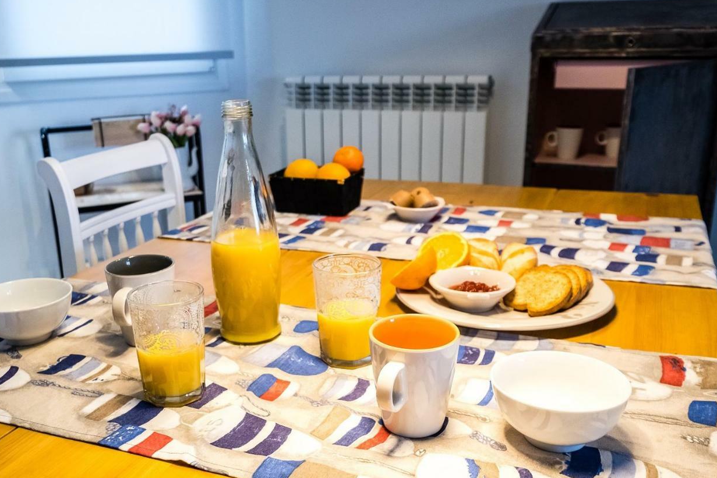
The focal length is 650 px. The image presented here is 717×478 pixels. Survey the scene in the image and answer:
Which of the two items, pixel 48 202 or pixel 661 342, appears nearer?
pixel 661 342

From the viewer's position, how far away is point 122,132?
106 inches

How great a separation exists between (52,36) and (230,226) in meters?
2.17

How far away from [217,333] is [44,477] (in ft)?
1.06

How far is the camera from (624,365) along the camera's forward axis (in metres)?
0.80

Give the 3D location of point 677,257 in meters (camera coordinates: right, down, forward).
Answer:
(0.60, 0.03, 1.23)

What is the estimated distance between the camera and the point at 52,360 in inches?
32.5

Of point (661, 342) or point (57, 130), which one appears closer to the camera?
point (661, 342)

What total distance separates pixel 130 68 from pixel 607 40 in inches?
77.4

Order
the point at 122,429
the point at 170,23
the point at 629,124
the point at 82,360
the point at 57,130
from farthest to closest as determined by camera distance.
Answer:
the point at 170,23 → the point at 57,130 → the point at 629,124 → the point at 82,360 → the point at 122,429

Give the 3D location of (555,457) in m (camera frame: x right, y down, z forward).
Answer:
(0.19, 0.21, 0.62)

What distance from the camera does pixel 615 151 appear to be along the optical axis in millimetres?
2786

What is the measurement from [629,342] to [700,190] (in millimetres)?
1787

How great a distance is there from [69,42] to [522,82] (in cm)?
193

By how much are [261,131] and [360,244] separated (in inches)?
90.4

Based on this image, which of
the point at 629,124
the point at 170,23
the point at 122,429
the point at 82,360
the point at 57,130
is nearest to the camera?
the point at 122,429

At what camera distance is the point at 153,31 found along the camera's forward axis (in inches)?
116

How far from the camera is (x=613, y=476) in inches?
23.3

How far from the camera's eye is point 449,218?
1529 mm

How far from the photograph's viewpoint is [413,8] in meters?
3.03

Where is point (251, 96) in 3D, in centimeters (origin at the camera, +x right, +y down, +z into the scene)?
(-56, -75, 345)

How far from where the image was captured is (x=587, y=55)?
234 centimetres

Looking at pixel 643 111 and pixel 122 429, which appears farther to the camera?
pixel 643 111
